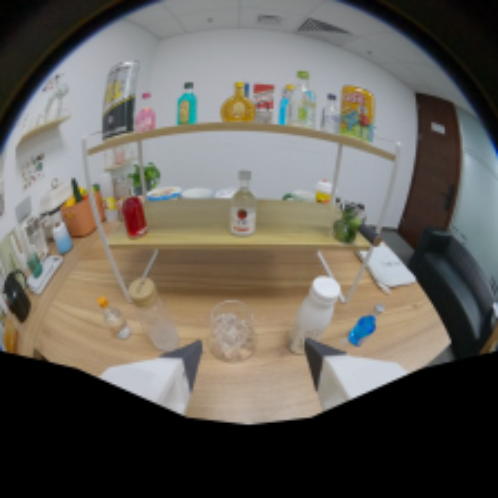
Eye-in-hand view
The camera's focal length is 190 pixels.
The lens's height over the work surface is 313 millimetres.
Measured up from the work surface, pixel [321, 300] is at 141 millimetres.
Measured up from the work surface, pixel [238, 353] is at 28 millimetres.
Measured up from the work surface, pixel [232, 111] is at 361 millimetres.
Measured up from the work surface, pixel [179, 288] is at 0 millimetres.
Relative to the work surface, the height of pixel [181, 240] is 160 millimetres.
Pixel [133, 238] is 161 millimetres above the work surface.
